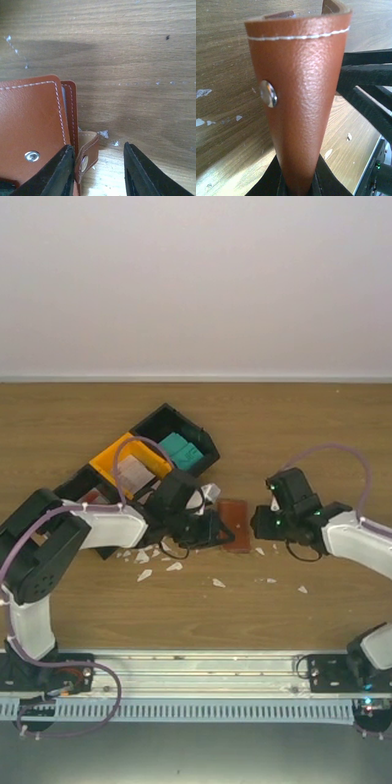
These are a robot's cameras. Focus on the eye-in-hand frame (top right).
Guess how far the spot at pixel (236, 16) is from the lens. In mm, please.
98 millimetres
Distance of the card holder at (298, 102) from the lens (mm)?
38 millimetres
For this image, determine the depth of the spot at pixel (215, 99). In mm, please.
92 millimetres
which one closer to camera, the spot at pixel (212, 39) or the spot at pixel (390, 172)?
the spot at pixel (212, 39)
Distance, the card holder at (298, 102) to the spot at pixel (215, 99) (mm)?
71 millimetres
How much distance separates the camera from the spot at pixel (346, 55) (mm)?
132 millimetres
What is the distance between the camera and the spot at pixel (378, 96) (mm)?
138 millimetres
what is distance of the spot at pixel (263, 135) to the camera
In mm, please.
121 millimetres
